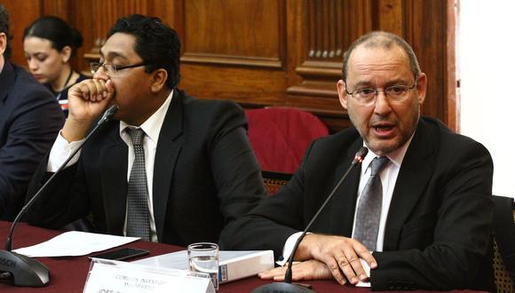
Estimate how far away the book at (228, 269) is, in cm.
354.0
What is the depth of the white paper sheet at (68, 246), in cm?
412.1
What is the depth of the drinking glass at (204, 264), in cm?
334.8
